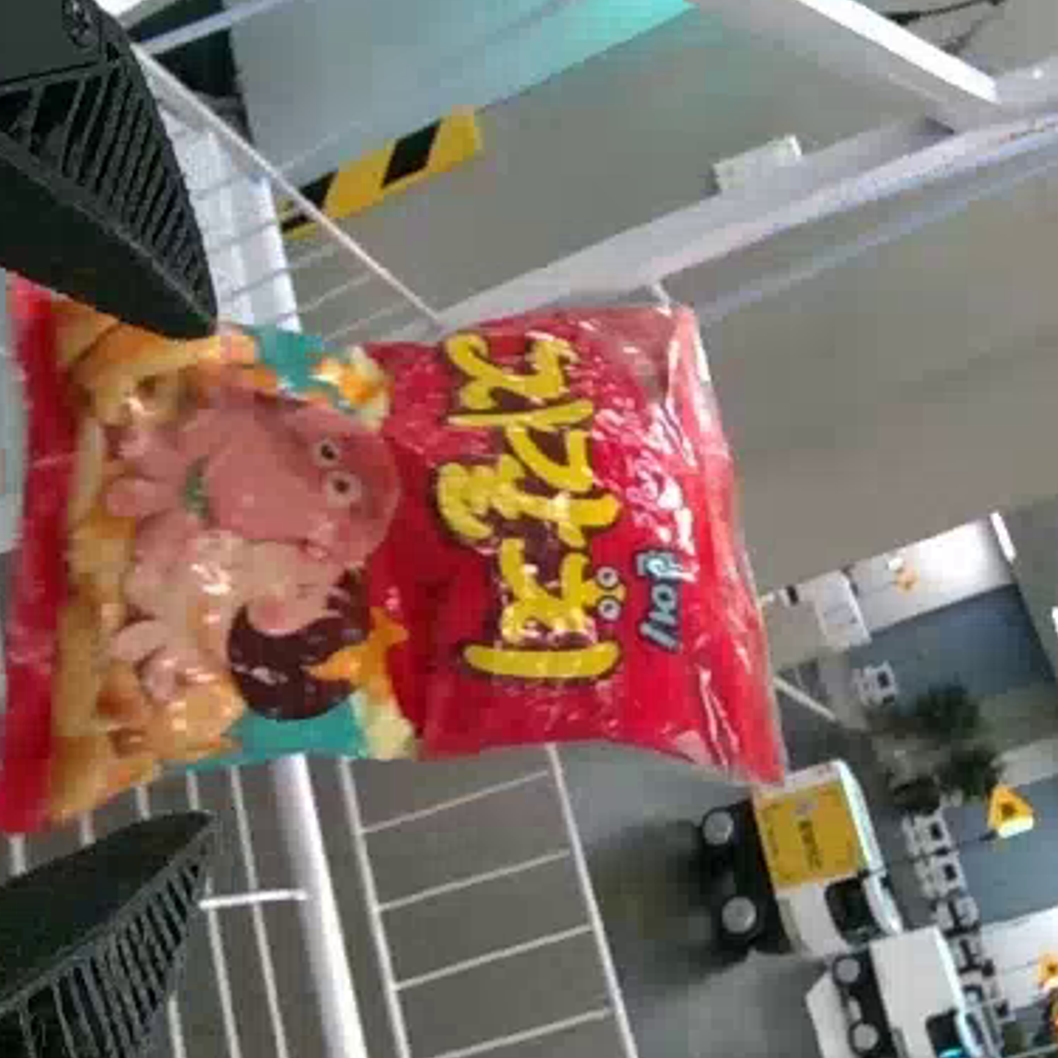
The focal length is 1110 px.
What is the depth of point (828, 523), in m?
1.842
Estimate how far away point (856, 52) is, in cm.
32.2
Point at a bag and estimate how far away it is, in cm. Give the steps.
Pixel: (385, 545)
Endpoints: (18, 557), (751, 583)
Size in pixels = sqrt((751 - 18)^2 + (583 - 557)^2) = 733 px
Real size ≈ 22.0 cm
Depth = focal length * real size / size in pixels = 1110 * 22.0 / 733 = 33.3 cm
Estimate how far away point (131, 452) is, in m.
0.303
